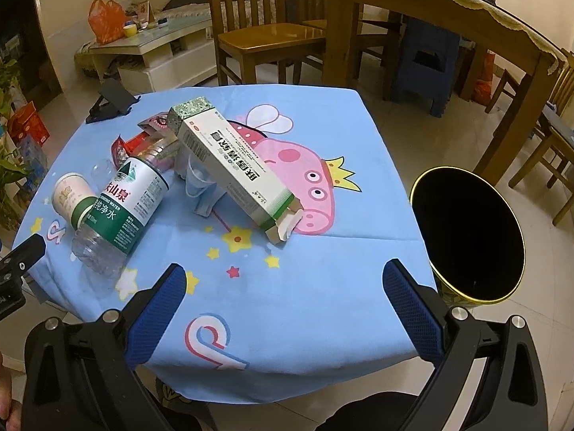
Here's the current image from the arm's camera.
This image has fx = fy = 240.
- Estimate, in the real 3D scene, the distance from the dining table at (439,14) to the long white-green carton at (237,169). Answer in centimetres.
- approximately 75.7 centimetres
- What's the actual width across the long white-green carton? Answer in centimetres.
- approximately 4.9 centimetres
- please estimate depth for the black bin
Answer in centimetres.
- approximately 38.0 centimetres
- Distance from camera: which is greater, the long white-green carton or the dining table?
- the dining table
